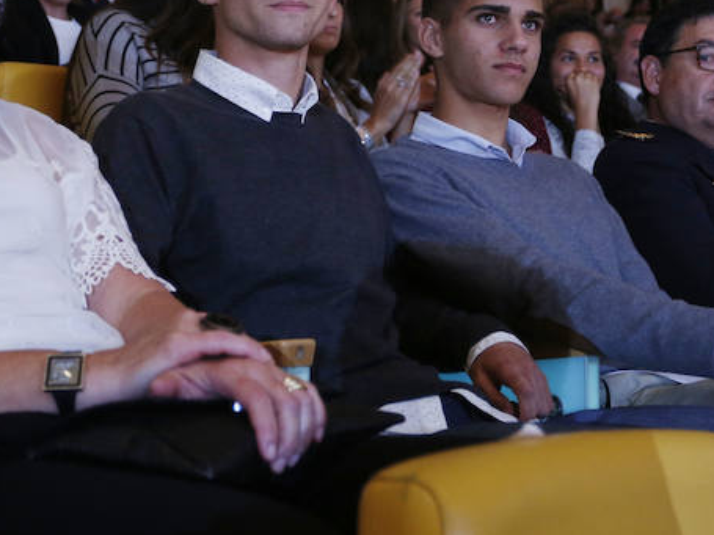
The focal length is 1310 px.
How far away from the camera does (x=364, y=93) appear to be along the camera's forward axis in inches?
135

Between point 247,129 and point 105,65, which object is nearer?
point 247,129

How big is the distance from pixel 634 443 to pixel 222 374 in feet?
1.20

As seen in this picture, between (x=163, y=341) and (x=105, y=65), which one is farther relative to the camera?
(x=105, y=65)

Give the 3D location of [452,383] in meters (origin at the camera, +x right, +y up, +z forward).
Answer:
(0.13, -0.16, 1.84)

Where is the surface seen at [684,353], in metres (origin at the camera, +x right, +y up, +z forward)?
(0.44, -0.11, 1.81)

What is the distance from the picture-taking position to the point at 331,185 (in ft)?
5.92

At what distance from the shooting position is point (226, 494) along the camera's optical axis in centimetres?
100

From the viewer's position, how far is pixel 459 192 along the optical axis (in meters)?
2.09

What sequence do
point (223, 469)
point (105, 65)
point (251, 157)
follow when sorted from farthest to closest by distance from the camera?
point (105, 65) → point (251, 157) → point (223, 469)

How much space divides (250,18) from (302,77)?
119mm

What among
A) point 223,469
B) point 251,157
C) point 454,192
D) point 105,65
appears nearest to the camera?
point 223,469

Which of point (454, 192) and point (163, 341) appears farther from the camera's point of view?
point (454, 192)

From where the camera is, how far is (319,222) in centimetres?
175

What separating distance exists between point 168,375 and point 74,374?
84 mm

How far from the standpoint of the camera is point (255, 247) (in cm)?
168

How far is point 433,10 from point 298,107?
0.52 meters

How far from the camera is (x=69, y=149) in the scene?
5.01ft

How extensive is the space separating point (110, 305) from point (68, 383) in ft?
1.07

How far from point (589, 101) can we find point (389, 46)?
535mm

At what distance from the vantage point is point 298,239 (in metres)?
1.72

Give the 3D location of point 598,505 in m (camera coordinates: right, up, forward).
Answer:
(0.16, -0.16, 0.90)

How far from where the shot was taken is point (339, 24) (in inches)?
120
